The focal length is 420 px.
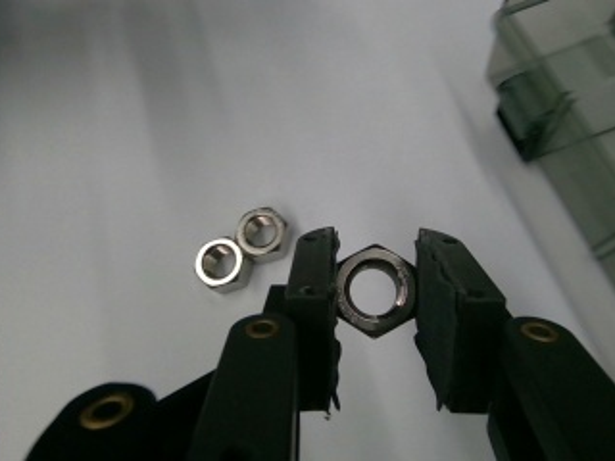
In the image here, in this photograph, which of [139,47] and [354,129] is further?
[139,47]

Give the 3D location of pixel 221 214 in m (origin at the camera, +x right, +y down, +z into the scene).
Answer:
(-0.039, -0.008, 0.197)

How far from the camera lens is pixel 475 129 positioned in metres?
0.186

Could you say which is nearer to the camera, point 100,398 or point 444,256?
point 100,398

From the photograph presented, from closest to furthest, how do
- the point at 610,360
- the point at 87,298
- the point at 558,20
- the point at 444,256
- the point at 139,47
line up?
the point at 444,256, the point at 610,360, the point at 558,20, the point at 87,298, the point at 139,47

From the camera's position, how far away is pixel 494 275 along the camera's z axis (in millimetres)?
163

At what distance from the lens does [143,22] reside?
25.1 centimetres

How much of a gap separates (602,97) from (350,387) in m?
0.142

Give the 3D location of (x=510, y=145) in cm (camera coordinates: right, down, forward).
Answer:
(9.0, -3.8, 17.9)

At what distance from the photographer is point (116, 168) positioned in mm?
219

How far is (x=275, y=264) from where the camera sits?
183 mm

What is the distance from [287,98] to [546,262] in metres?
0.142

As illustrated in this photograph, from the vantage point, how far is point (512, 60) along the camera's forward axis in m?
0.157

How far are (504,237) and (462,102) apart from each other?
6.8cm

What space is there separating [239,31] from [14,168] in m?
0.141

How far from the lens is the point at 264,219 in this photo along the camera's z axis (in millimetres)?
179

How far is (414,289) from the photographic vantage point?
94 millimetres

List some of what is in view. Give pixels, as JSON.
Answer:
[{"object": "hex nut", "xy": [369, 289]}]
